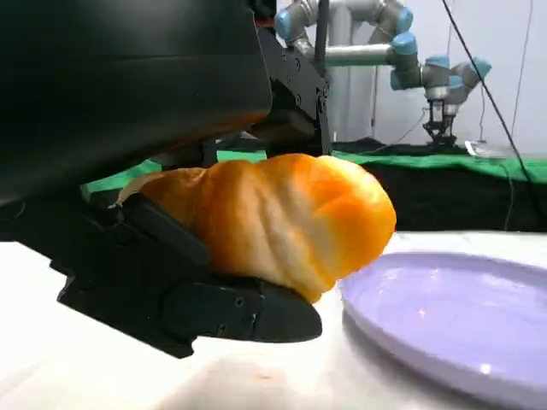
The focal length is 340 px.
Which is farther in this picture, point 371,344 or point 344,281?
point 344,281

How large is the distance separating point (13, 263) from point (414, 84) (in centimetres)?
122.1

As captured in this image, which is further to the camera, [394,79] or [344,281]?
[394,79]

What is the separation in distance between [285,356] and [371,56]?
123.4 centimetres

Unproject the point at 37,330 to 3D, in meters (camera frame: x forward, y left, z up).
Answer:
(0.237, 0.172, -0.089)

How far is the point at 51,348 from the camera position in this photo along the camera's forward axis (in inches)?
8.52

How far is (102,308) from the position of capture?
0.267 ft

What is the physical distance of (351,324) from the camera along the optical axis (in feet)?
0.814

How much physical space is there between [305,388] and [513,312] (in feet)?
0.607

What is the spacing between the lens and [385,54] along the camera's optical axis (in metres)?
1.167

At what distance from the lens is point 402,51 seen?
109.1cm

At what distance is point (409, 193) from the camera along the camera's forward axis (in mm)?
777

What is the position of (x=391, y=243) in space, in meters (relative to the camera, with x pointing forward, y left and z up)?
(0.469, -0.157, -0.051)

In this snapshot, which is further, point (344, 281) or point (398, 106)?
point (398, 106)

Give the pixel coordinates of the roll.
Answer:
[283,217]

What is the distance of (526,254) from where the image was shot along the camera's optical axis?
1.383 ft

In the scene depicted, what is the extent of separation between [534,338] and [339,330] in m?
0.130

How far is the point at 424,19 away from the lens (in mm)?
1861
